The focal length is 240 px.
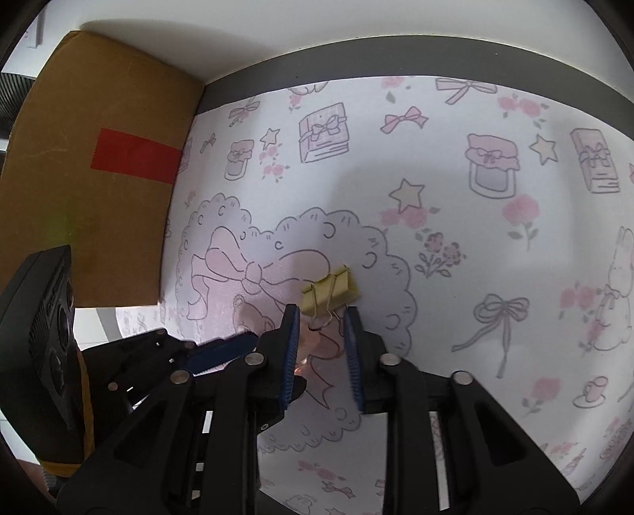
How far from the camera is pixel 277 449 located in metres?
0.15

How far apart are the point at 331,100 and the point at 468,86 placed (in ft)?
0.32

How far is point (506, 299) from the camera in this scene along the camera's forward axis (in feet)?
0.31

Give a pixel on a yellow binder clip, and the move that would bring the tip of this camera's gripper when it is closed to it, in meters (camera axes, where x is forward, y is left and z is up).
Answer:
(331, 291), offset (0.003, -0.006, 0.014)

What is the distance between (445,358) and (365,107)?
157mm

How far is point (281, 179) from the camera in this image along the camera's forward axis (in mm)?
166

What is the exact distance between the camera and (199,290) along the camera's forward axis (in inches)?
8.12

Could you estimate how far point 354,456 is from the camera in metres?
0.12

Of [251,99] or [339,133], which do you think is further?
[251,99]

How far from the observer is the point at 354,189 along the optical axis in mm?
139

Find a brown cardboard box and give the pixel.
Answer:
(99, 190)

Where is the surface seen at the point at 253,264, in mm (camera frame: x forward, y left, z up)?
(174, 48, -10)

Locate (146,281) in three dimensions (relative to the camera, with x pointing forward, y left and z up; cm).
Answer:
(23.2, 20.2, -3.6)

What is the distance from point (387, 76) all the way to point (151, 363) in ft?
0.79

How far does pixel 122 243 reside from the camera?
0.653 ft

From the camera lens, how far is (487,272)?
3.96 inches

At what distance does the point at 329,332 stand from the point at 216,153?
7.46 inches

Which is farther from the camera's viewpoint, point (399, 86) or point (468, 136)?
point (399, 86)
